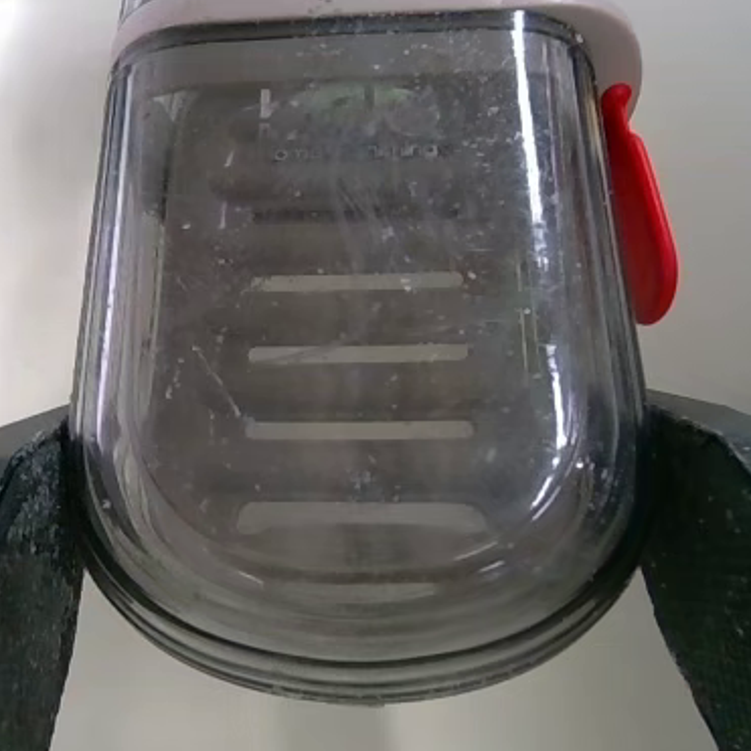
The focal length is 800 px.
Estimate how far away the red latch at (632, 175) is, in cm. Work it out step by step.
Actual size ≈ 3.0 cm
Edges: (615, 85), (661, 317)
Size in pixels = √((661 - 615)² + (317 - 85)²) = 237 px
Depth = focal length · actual size / size in pixels = 800 · 3.0 / 237 = 10.1 cm
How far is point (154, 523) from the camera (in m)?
0.080
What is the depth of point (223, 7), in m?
0.097
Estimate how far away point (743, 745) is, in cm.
7.3
